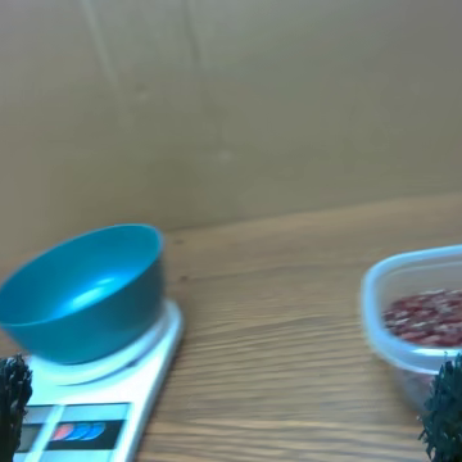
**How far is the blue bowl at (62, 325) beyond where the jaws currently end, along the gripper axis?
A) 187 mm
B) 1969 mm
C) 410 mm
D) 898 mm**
A

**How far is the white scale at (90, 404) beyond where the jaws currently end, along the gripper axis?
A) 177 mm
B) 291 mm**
A

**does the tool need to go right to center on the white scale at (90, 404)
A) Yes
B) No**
B

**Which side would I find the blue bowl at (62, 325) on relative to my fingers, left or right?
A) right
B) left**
B

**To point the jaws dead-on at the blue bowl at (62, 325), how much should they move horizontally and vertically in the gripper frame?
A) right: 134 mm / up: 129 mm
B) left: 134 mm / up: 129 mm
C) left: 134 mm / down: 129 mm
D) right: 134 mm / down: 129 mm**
C

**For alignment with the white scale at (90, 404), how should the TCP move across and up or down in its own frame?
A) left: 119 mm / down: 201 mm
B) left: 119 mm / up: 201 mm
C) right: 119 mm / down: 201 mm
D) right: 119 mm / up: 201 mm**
A

